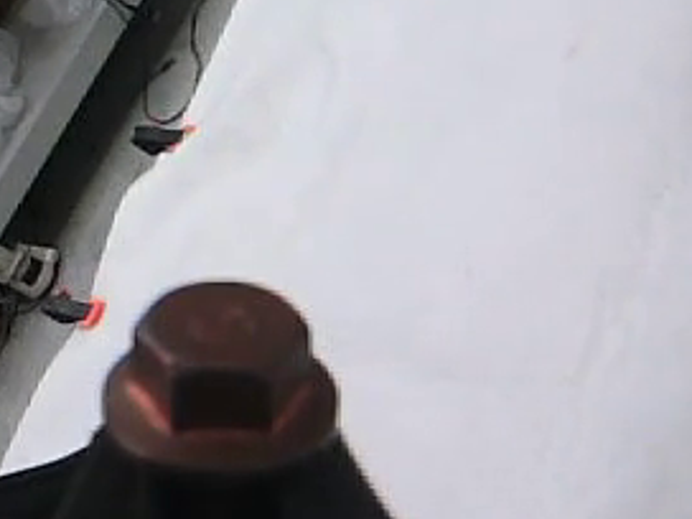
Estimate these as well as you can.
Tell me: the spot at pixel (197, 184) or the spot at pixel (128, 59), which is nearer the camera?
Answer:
spot at pixel (197, 184)
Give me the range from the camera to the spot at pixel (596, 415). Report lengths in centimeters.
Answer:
43.4
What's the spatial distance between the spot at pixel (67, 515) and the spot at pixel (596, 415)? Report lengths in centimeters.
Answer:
35.4
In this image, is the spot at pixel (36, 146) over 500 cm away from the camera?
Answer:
no
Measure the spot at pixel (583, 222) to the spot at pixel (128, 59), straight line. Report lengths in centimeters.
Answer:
178.8
